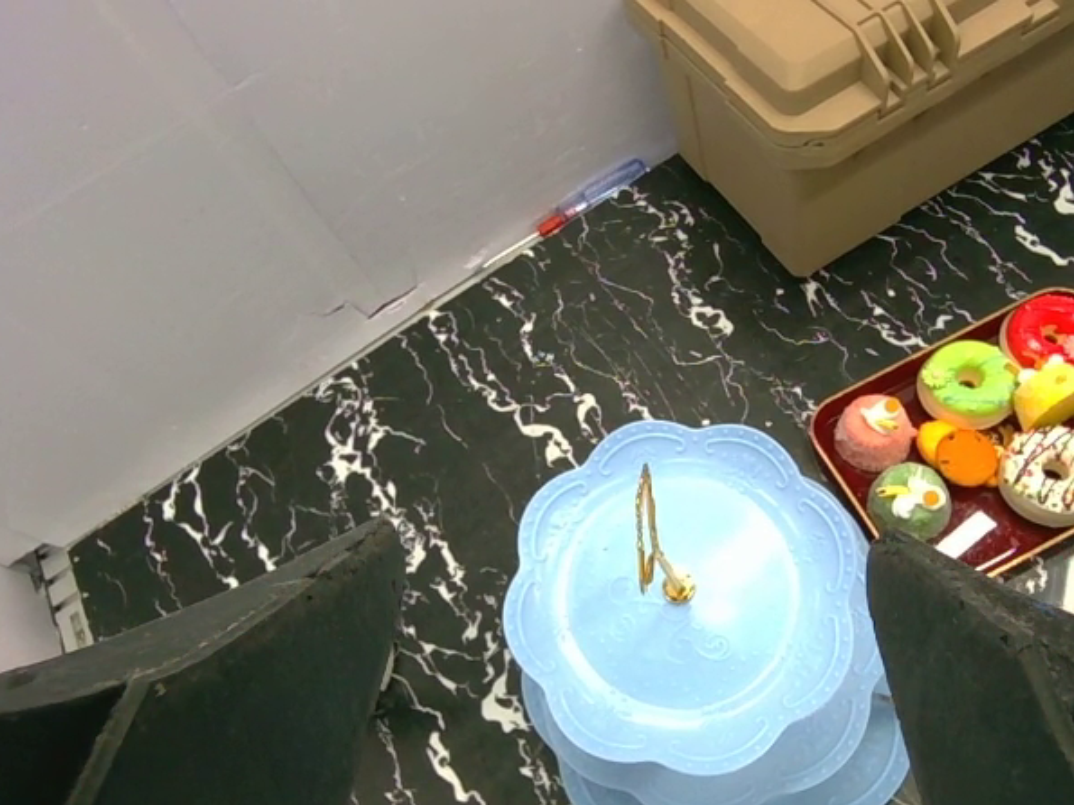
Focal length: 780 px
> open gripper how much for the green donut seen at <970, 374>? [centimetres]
6.3
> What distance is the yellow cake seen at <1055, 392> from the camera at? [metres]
0.523
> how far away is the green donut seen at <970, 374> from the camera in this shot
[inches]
22.5
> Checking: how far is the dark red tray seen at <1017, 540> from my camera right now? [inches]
20.9
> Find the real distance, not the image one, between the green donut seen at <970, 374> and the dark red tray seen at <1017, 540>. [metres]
0.124
